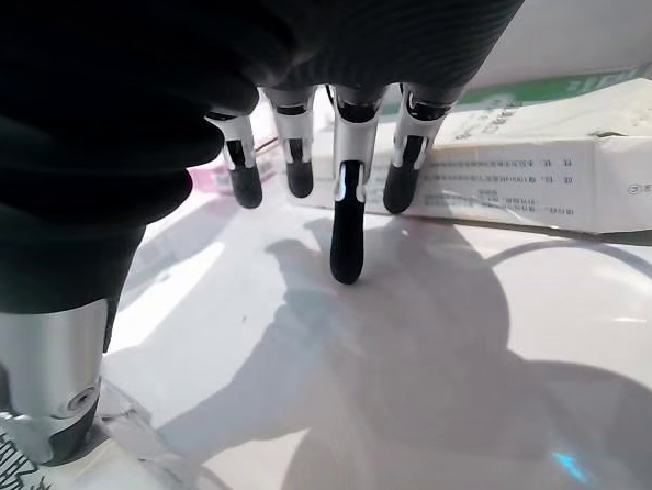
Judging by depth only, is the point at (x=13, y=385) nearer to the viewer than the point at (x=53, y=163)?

no

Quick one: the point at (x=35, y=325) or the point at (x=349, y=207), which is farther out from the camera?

the point at (x=349, y=207)

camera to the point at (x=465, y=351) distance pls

10.8 cm

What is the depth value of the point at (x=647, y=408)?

8.4 cm

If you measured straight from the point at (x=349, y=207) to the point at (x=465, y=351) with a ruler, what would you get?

6.1 cm

